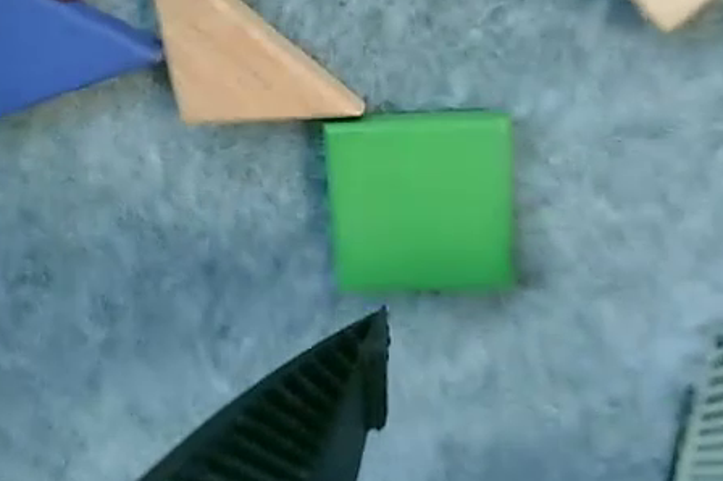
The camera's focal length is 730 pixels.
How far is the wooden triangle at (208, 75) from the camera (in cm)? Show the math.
Real size ≈ 2.4 cm
Opposite edges: (179, 112), (259, 14)
Size in pixels = √((259 − 179)² + (112 − 14)²) = 127 px
Depth = focal length × real size ÷ size in pixels = 730 × 2.4 ÷ 127 = 13.8 cm
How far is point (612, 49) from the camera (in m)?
0.136
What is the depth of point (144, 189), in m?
0.154
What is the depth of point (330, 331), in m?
0.164
